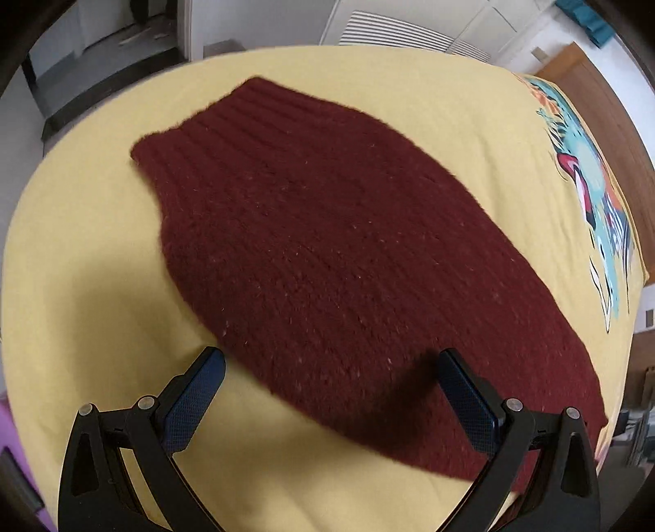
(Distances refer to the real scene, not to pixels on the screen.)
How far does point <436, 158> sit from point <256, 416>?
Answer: Approx. 167 mm
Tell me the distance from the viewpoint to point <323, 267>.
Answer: Approx. 107 mm
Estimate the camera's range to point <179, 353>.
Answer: Approx. 97 mm
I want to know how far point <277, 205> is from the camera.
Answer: Approx. 113 mm
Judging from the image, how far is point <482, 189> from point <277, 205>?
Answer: Approx. 124 mm
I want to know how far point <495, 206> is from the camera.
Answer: Approx. 131 mm
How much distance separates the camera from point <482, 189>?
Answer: Approx. 132 mm
